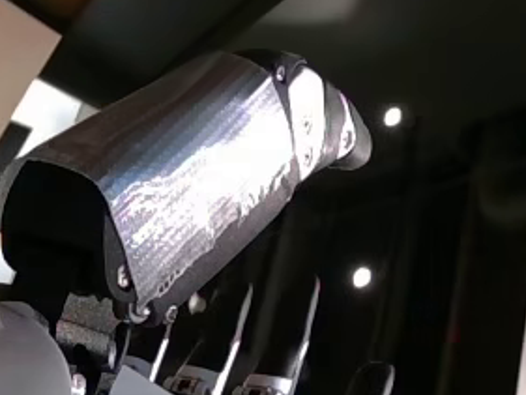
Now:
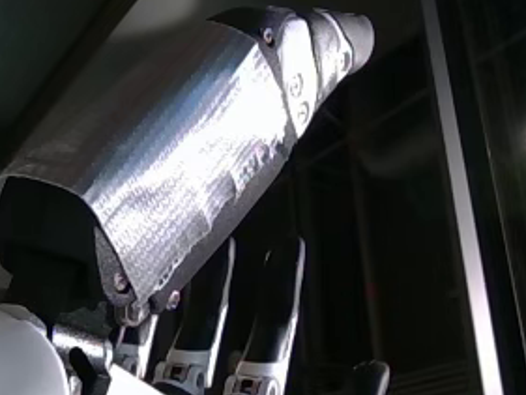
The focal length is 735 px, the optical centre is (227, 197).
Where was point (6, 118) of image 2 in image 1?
[144, 73]
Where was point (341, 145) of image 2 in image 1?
[462, 182]
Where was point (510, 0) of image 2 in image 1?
out of view
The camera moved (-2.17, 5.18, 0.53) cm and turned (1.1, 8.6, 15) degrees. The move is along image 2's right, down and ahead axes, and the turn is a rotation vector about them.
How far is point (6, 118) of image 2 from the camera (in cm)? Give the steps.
In image 1: (144, 73)
Lens distortion: small
Corrected for the turn = (144, 73) rotated by (-1.1, -8.6, -15) degrees = (2, 125)
Parallax in y = 125 - 118 = 7 px, too small to triangulate
Depth by eye ≈ 554.3 cm
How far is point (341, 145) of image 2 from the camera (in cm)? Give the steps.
In image 1: (462, 182)
Lens distortion: small
Corrected for the turn = (462, 182) rotated by (-1.1, -8.6, -15) degrees = (337, 152)
Parallax in y = 152 - 145 = 7 px, too small to triangulate
Depth by eye ≈ 462.8 cm
